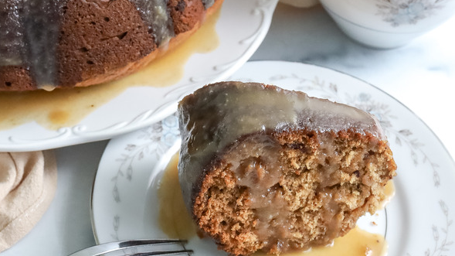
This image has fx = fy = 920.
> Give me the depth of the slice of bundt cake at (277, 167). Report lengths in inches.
15.4
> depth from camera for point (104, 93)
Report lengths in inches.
18.5
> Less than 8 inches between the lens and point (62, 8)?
No
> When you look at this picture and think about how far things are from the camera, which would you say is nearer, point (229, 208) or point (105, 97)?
point (229, 208)
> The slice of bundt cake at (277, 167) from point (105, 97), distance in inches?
4.4
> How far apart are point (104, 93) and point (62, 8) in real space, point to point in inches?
2.4
